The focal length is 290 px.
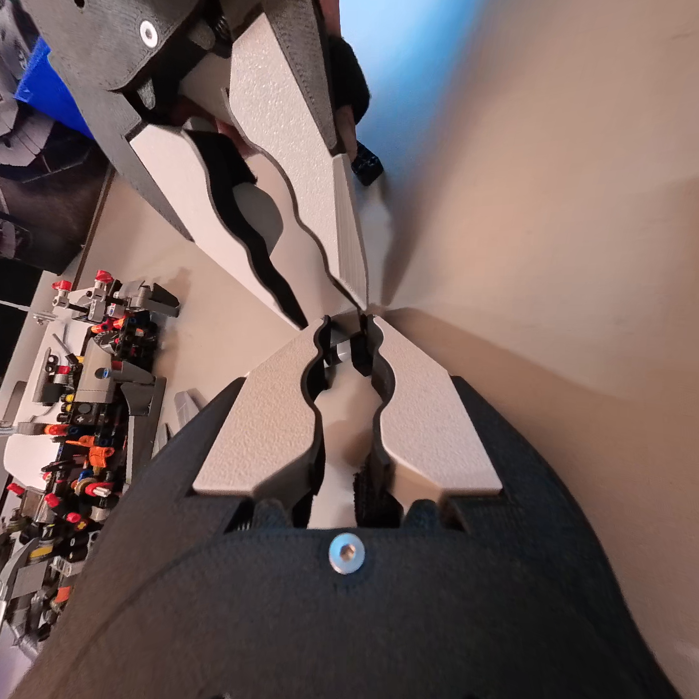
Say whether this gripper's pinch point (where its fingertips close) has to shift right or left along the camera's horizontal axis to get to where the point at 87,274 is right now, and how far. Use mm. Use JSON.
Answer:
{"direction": "left", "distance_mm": 343}

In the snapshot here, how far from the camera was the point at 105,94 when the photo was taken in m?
0.11

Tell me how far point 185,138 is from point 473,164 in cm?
13.1

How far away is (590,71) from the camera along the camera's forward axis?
0.431ft

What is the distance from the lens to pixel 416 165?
167 mm

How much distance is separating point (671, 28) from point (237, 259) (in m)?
0.20

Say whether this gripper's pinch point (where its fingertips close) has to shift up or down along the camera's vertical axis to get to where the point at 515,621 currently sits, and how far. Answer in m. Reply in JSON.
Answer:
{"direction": "down", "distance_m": 0.054}

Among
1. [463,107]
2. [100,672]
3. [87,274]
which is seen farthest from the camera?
[87,274]

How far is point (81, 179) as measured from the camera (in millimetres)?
418

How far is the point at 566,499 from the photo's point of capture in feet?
0.20

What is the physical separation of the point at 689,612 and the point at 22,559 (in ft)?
1.04

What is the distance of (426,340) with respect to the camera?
14.0 centimetres

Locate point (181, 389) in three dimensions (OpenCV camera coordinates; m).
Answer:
(-0.129, 0.031, 0.225)

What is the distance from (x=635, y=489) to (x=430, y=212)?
141mm

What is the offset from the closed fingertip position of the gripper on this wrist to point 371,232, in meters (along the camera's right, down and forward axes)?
(0.013, -0.053, 0.020)

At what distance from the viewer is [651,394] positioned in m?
0.10

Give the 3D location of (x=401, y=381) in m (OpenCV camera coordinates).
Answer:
(0.016, 0.010, 0.092)

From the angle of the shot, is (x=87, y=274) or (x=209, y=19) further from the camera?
(x=87, y=274)

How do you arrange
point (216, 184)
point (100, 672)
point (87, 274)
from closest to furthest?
point (100, 672) < point (216, 184) < point (87, 274)

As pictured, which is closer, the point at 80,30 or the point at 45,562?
the point at 80,30

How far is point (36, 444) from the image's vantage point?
326 millimetres

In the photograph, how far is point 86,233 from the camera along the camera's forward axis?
41.9 centimetres

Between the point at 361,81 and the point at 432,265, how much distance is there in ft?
0.26

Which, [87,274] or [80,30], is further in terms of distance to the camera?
[87,274]

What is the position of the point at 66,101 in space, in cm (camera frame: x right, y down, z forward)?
(-35.1, -30.8, 36.3)

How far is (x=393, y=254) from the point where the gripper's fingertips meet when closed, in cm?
4.4

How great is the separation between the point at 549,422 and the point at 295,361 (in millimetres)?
96
